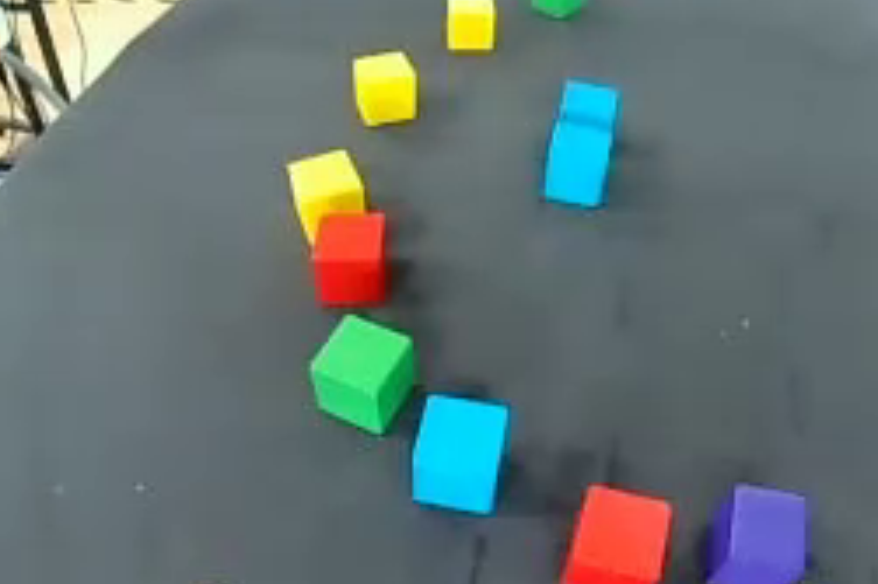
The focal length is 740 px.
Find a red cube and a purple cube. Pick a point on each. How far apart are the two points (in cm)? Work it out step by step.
Red cube: at (617, 547), depth ≈ 23.7 cm
Purple cube: at (757, 540), depth ≈ 24.3 cm
Offset in the image plane ≈ 5.0 cm
Depth offset = 24.3 − 23.7 = 0.6 cm
Total distance = √(offset in the image plane² + depth offset²) = √(5.0² + 0.6²) = 5.0 cm
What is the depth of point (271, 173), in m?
0.384
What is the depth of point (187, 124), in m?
0.409
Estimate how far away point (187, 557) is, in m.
0.248
